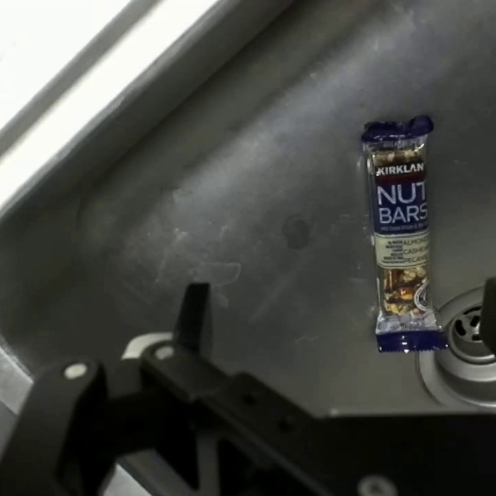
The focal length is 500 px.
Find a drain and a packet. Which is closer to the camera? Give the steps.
Drain: at (469, 381), depth ~ 38.9 cm
Packet: at (408, 329), depth ~ 34.4 cm
Compare the depths: 34.4 < 38.9
Closer to the camera: packet
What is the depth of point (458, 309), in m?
0.36
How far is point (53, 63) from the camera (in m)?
0.19
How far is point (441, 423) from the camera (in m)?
0.09
